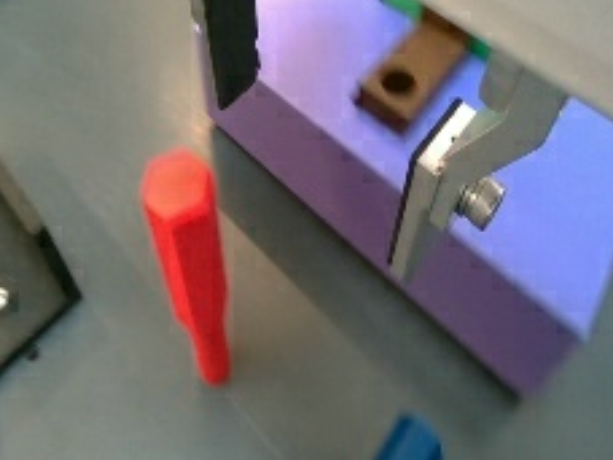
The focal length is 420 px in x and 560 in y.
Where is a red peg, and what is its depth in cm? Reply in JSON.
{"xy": [178, 195], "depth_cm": 12.9}
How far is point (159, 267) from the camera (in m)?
0.24
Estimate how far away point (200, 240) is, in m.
0.14
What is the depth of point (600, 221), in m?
0.19
